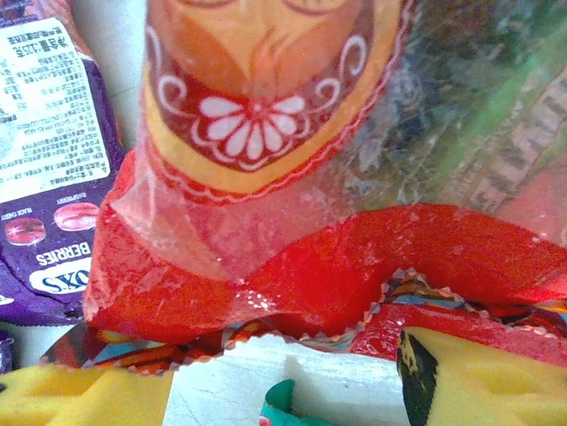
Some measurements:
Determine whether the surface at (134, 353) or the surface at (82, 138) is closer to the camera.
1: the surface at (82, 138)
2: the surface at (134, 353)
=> 2
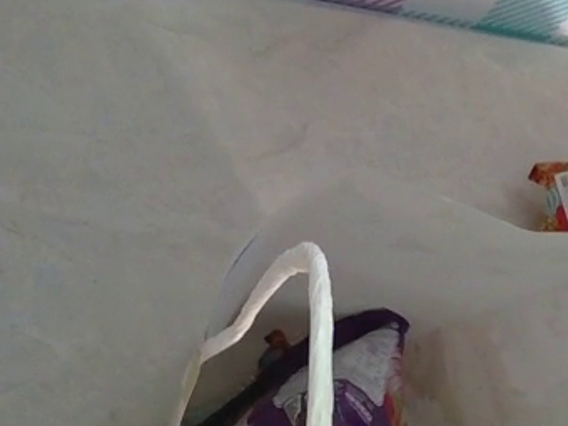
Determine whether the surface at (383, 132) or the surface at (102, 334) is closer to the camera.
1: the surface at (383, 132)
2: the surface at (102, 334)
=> 2
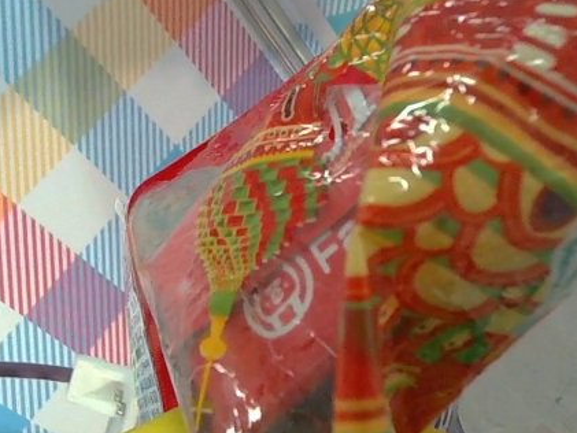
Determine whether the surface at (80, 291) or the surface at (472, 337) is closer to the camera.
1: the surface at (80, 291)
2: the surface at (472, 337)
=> 2
